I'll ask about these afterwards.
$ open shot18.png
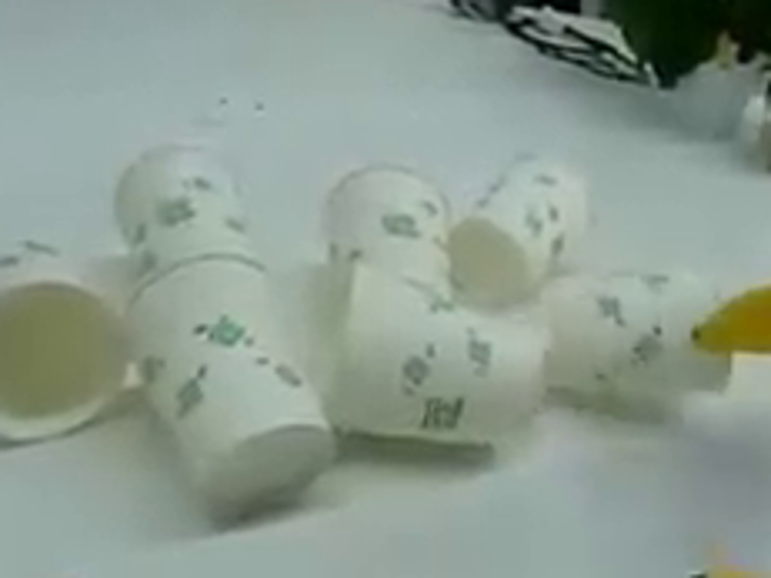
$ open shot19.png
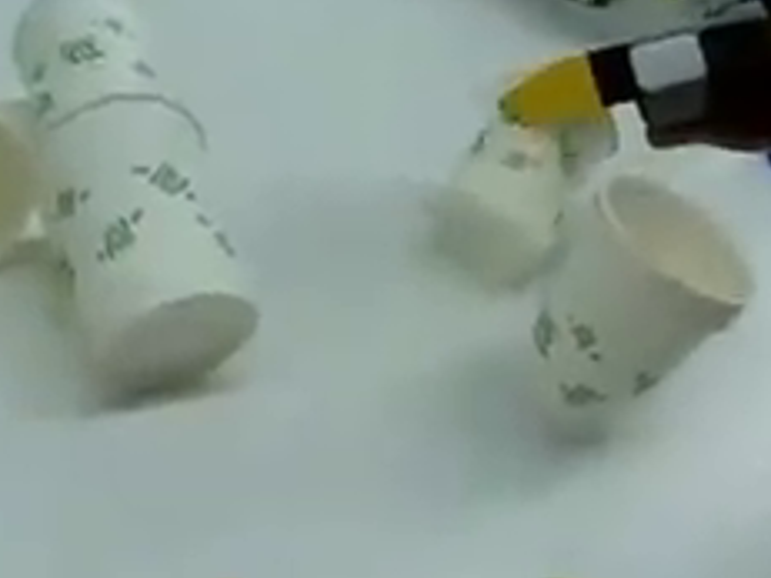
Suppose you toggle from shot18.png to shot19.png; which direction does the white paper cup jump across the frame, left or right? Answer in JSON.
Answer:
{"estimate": "right"}
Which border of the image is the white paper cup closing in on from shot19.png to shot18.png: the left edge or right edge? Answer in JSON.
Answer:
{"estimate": "left edge"}
